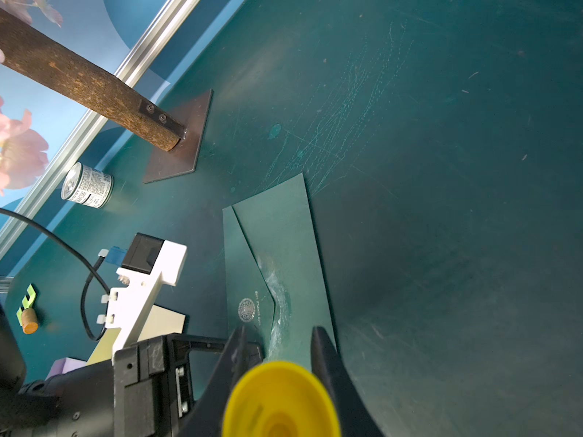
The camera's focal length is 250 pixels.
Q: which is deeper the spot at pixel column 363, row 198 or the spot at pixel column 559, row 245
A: spot at pixel column 363, row 198
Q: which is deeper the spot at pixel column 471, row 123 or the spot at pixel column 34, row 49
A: spot at pixel column 34, row 49
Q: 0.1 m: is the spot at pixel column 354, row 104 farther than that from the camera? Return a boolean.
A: True
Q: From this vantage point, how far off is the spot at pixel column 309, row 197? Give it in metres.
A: 0.254
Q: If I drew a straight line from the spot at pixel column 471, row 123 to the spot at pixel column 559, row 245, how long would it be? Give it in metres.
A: 0.096
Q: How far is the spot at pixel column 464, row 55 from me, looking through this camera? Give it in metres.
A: 0.219
